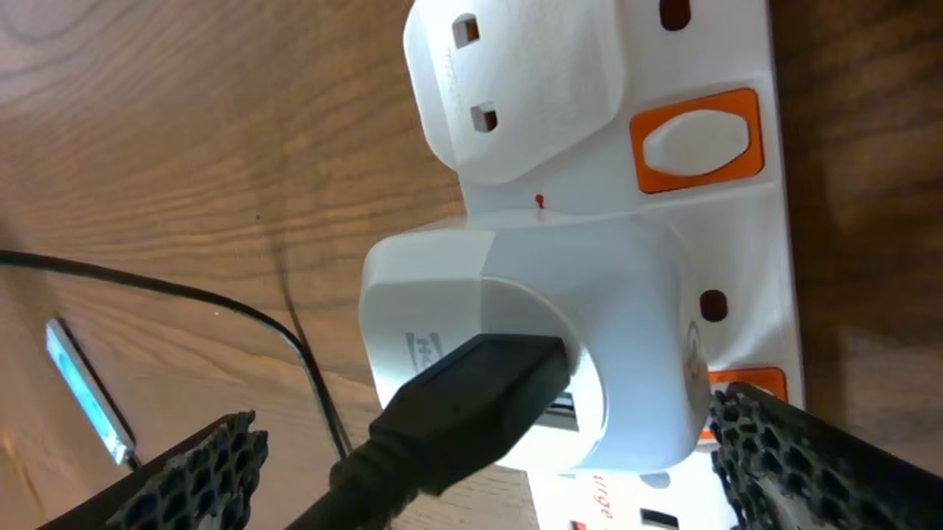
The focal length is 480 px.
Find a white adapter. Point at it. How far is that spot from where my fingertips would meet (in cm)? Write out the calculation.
Where the fingertips would meet: at (465, 438), depth ≈ 9.5 cm
White adapter: at (600, 119), depth ≈ 9.1 cm
Forward = object depth − fingertip depth = 9.1 − 9.5 = -0.4 cm
Right of the fingertips ≈ 2.6 cm
Down from the fingertips ≈ -6.2 cm
Straight-line distance = √(forward² + right² + down²) = √((-0.4)² + 2.6² + (-6.2)²) = 6.7 cm
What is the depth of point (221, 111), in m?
0.208
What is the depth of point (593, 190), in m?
0.098
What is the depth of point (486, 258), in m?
0.082
